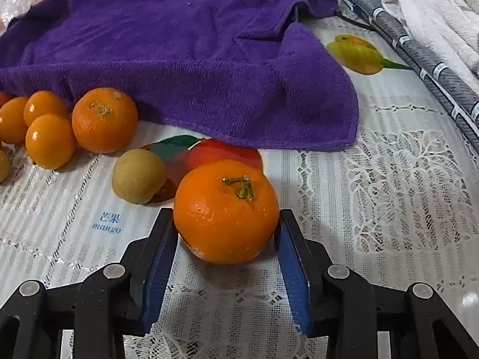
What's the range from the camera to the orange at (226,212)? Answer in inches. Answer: 3.9 in
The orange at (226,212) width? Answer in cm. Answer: 4.0 cm
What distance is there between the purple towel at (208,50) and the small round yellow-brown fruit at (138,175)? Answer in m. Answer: 0.128 m
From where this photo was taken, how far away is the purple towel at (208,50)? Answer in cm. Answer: 22.2 cm
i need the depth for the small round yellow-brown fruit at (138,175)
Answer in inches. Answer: 5.2 in
